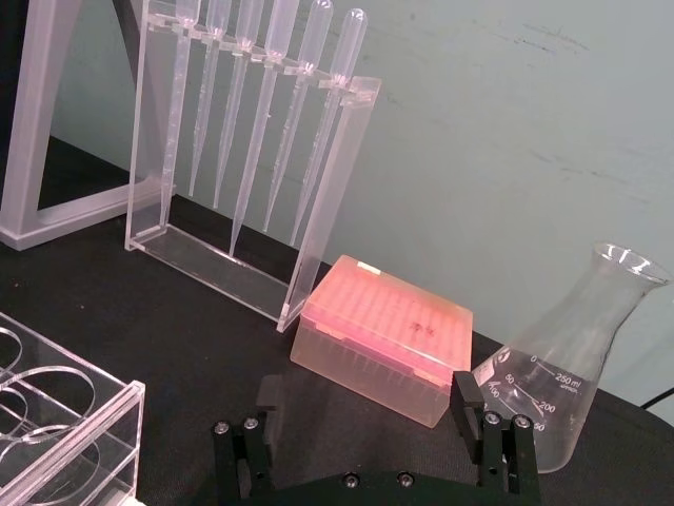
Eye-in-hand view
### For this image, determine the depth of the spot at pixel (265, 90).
roughly 10.6 in

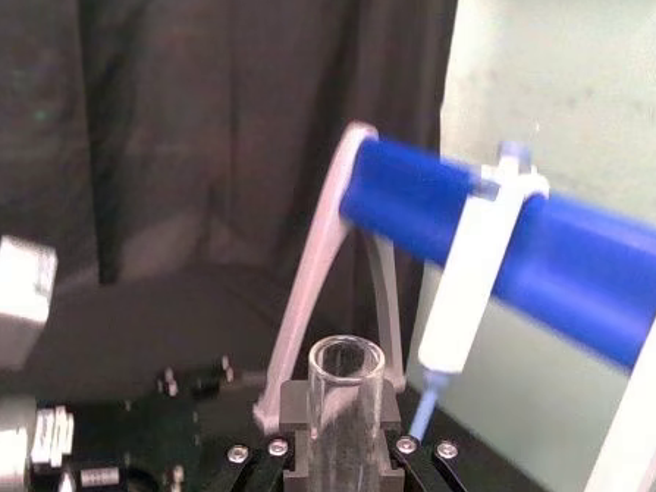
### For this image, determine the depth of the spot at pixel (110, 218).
roughly 29.0 in

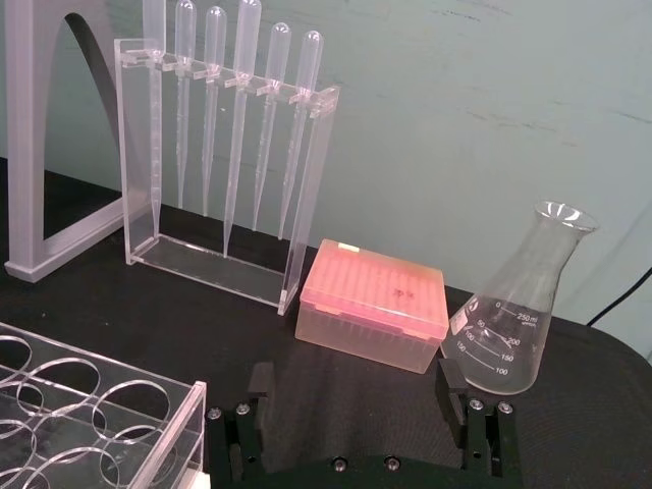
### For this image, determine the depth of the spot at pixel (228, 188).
roughly 13.0 in

